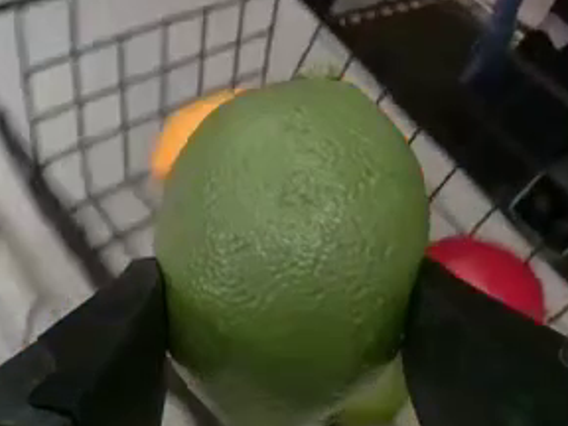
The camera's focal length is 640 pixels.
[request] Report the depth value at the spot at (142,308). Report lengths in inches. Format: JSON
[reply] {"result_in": 3.3}
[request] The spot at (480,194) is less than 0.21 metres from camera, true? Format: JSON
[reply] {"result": false}
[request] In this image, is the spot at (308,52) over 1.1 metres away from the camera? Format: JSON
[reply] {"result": false}
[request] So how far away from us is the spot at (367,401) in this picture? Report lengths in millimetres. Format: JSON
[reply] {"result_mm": 289}
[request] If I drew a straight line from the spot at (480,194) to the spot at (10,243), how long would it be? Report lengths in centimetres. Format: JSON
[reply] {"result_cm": 29.3}
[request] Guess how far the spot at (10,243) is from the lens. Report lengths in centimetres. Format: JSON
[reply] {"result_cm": 32.4}
